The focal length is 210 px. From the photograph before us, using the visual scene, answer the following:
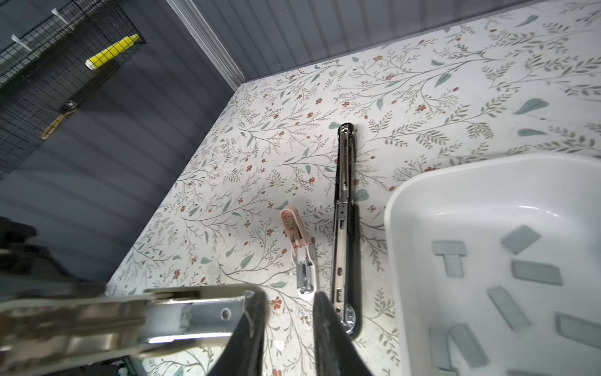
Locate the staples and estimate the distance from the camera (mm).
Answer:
(536,273), 183 mm

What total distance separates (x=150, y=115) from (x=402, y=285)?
0.713m

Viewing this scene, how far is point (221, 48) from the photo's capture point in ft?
2.394

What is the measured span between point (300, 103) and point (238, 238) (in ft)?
1.073

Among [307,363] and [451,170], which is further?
[307,363]

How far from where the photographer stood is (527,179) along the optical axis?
7.32 inches

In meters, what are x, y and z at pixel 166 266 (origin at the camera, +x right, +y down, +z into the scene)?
(-0.264, 0.168, 0.452)

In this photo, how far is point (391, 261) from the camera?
0.614ft

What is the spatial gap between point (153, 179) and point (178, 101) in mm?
241

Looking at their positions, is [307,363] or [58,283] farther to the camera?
[307,363]

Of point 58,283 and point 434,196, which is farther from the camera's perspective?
point 434,196

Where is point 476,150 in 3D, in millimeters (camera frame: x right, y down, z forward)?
(233, -37, 262)

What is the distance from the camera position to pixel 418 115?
0.330 meters

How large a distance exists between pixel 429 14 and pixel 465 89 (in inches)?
8.89

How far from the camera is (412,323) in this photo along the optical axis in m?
0.177

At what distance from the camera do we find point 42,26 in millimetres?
433

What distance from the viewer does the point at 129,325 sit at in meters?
0.095

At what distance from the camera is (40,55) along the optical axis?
43.0cm
